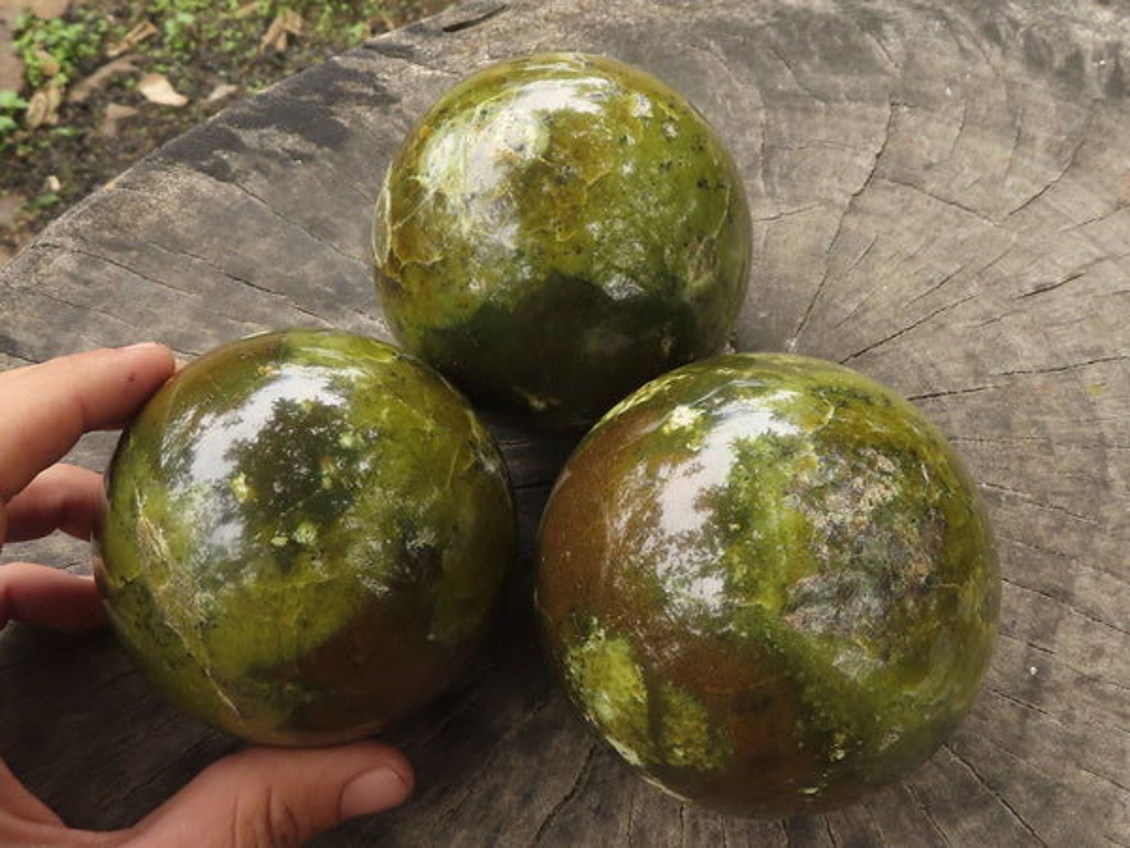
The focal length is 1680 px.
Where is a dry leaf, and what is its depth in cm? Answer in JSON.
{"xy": [100, 78], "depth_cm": 66.8}
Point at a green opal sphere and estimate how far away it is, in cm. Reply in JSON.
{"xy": [767, 585], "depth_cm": 28.4}
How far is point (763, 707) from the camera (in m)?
0.286
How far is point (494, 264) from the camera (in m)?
0.326
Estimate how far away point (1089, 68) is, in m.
0.427
